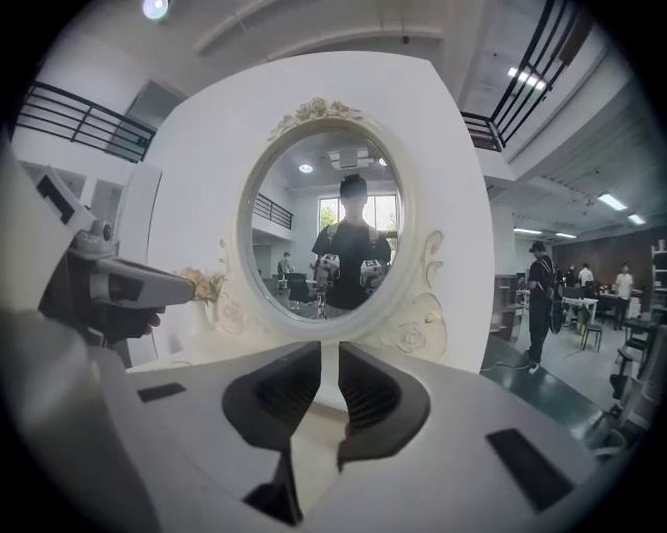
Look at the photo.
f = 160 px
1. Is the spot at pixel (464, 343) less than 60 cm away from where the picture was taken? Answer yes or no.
yes
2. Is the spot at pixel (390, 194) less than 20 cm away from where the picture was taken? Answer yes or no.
no
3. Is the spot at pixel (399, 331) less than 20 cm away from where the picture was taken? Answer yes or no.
no
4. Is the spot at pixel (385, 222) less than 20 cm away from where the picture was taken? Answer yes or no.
no
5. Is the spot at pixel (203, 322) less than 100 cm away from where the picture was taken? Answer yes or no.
yes
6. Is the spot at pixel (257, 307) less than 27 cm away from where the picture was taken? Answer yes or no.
no
